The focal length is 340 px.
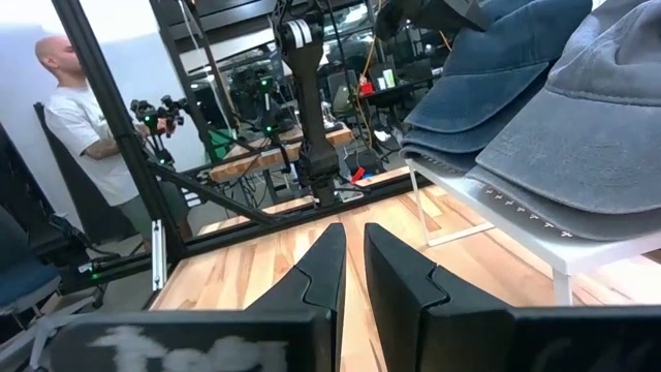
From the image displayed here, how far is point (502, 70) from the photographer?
35.9cm

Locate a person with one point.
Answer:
(76, 114)

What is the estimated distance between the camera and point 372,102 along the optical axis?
401.7 centimetres

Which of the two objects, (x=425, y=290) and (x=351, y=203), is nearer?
(x=425, y=290)

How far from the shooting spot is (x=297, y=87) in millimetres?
636

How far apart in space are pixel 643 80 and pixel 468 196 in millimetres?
152

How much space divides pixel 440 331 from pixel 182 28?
3.81 m

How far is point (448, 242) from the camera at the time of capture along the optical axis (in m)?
0.55

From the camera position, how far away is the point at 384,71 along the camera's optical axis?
13.154ft

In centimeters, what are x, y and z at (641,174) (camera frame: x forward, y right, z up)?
(18.6, 17.5, 0.6)

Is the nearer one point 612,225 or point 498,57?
point 612,225

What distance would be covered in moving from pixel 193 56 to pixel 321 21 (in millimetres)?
3199

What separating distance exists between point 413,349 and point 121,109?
78.5 cm

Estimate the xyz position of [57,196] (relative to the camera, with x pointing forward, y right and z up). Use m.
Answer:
(3.290, -2.698, -0.111)

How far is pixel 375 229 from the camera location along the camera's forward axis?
0.10 metres

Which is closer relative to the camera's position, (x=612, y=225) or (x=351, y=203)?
(x=612, y=225)

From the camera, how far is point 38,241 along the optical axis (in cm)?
72.2

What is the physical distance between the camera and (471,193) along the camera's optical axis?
323mm
